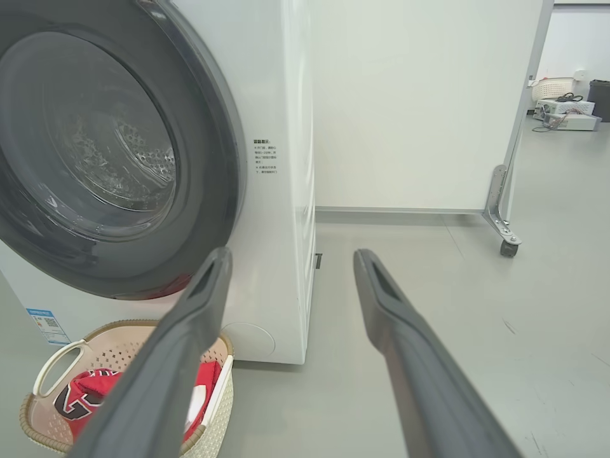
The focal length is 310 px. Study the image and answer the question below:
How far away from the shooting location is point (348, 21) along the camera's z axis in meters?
0.925

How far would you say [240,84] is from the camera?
14.74 inches

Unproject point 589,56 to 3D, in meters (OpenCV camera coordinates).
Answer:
(2.743, -1.659, 3.250)

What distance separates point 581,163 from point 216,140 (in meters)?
2.266

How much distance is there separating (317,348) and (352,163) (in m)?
0.666

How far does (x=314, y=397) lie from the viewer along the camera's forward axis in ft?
1.832

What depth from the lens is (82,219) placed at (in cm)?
48.7

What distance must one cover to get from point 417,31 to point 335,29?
22.4cm

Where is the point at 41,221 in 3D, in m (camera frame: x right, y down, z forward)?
(-0.408, -0.013, 0.449)

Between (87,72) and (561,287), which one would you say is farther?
(561,287)

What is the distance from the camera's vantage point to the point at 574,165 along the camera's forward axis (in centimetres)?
184.4

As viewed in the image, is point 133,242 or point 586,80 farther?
point 586,80

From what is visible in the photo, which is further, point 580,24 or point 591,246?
point 580,24

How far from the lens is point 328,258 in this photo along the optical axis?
1.015m

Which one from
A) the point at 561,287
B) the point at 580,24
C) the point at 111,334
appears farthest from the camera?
the point at 580,24

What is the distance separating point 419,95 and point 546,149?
1746 mm

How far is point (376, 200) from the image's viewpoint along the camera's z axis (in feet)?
3.818

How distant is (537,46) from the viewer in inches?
35.87

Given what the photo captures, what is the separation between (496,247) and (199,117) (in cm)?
102.9

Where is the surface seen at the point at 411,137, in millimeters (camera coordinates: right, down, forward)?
(333, -288, 1055)

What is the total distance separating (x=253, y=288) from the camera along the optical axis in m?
0.506

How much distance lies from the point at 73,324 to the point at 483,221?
133.3 cm

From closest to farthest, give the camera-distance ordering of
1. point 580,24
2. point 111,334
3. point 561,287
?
1. point 111,334
2. point 561,287
3. point 580,24
